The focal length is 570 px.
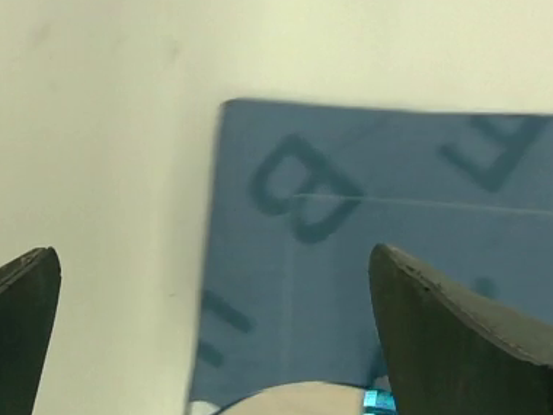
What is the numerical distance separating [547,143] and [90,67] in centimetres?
26.3

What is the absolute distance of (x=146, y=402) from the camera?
0.301m

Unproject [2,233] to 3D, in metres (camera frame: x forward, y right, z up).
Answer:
(0.326, -0.165, -0.016)

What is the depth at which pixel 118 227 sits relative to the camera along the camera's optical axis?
32.1 centimetres

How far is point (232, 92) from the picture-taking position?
33.2 cm

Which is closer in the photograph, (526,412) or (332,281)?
(526,412)

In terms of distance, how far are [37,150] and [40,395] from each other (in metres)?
0.144

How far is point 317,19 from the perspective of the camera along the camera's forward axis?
337 mm

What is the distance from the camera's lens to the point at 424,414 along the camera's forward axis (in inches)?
4.57

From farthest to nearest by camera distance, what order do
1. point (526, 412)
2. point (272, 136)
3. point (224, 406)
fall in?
1. point (272, 136)
2. point (224, 406)
3. point (526, 412)

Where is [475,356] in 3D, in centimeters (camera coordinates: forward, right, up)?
(9.4, 3.1, -2.3)

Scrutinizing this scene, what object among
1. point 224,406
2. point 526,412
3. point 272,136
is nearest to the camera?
point 526,412

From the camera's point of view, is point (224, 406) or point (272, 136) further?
point (272, 136)

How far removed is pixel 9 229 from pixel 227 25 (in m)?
0.181

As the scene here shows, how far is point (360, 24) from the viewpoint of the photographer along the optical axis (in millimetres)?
334

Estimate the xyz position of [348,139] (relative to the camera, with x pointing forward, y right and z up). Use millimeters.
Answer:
(320, 39, 38)

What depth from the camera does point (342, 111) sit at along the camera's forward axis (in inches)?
12.73

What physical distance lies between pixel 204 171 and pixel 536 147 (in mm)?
177

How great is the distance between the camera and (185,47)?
0.340 m

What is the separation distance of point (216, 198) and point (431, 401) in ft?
0.724

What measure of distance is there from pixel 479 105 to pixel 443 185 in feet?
0.162

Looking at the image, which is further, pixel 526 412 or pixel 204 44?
pixel 204 44

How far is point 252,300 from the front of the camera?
12.08 inches
